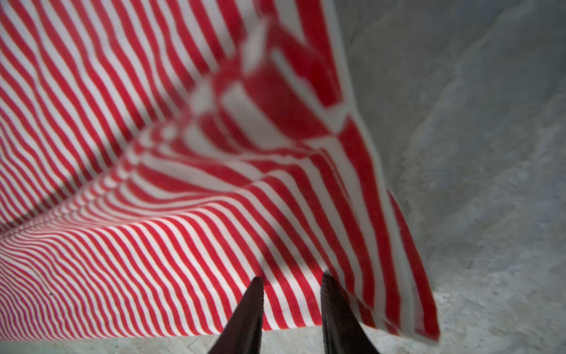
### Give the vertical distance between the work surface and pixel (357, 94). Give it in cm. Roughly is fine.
~0cm.

